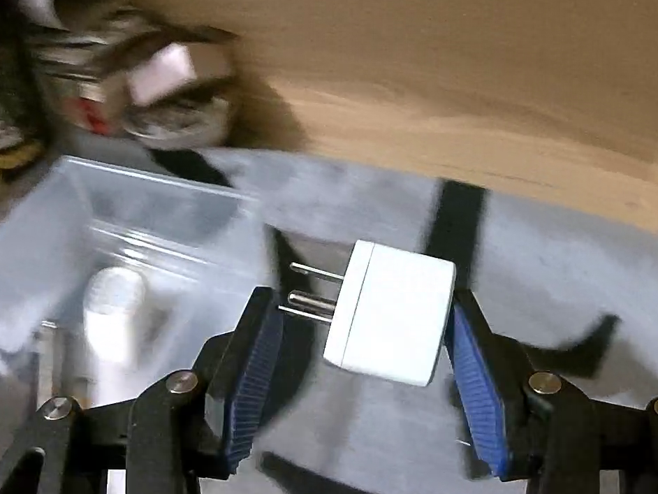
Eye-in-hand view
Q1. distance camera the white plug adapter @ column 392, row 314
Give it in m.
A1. ~0.110 m

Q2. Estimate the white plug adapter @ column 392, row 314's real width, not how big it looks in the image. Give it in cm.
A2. ~3.0 cm

